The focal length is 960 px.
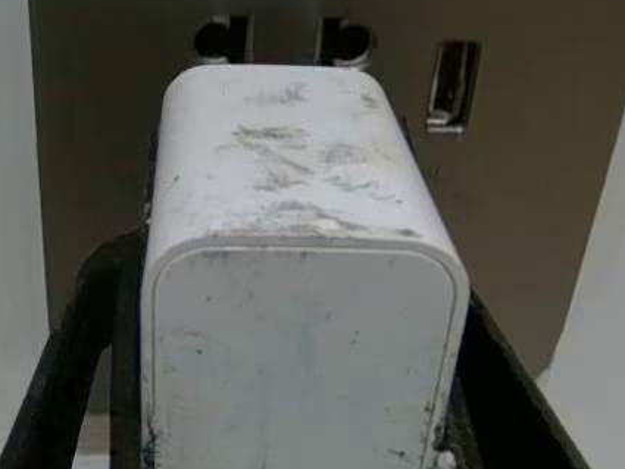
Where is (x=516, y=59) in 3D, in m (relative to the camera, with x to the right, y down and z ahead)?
(0.029, -0.025, 0.146)

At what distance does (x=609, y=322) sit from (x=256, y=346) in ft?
0.405

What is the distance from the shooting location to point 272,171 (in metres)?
0.076

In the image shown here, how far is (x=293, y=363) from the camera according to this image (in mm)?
76

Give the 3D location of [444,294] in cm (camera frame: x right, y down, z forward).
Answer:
(0.9, 0.5, 7.1)

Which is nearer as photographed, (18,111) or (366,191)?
(366,191)

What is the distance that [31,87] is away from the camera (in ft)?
0.446

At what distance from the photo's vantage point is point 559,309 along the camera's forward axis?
0.168 m

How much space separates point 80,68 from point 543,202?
0.247 feet

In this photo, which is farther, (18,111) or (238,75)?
(18,111)

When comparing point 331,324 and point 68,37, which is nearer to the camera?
point 331,324

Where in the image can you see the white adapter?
(294, 400)

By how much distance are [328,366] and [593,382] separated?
0.124 metres

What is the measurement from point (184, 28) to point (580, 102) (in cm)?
6.0

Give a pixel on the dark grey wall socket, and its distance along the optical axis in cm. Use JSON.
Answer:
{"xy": [536, 133], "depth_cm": 15.2}

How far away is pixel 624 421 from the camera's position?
7.59 inches

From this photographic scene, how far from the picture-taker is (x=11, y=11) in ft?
0.457

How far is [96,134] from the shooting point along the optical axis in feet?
0.460

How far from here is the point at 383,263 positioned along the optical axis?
0.069m
